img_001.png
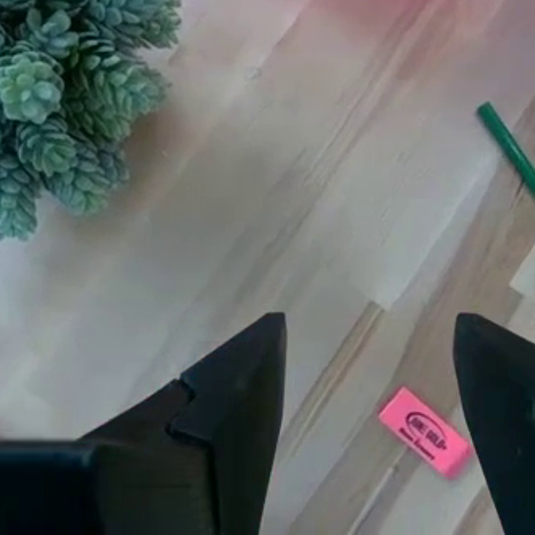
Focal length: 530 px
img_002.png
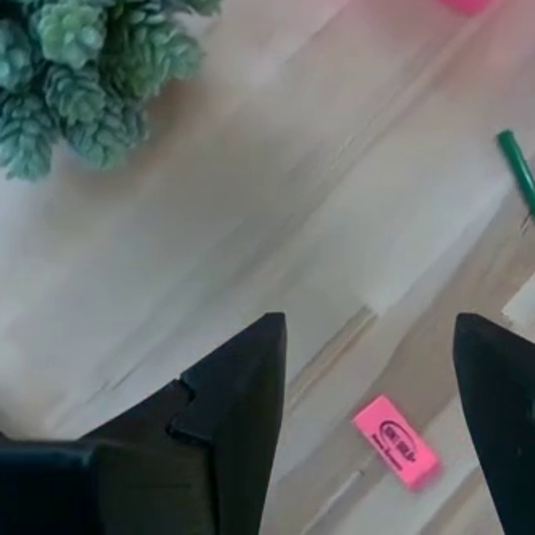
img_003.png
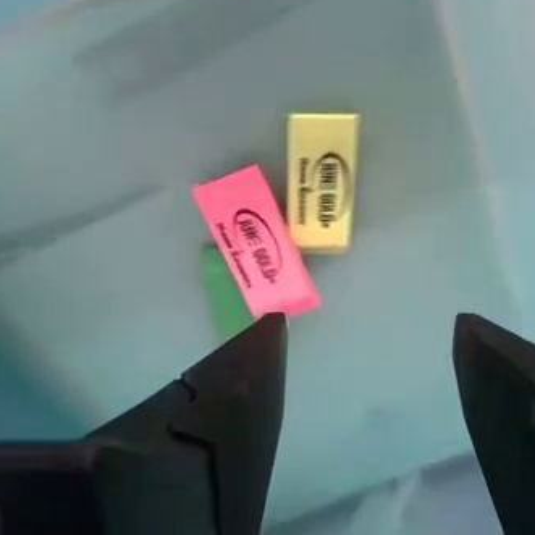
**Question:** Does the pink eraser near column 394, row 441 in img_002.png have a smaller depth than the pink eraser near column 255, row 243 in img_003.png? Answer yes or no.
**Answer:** No

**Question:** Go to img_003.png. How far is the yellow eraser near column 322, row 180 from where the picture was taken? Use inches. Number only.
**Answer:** 6.3

